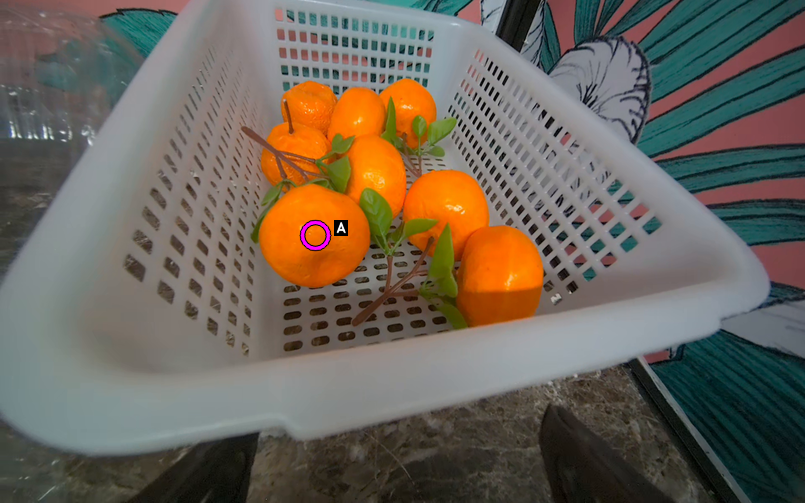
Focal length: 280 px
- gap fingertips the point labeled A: 86 millimeters.
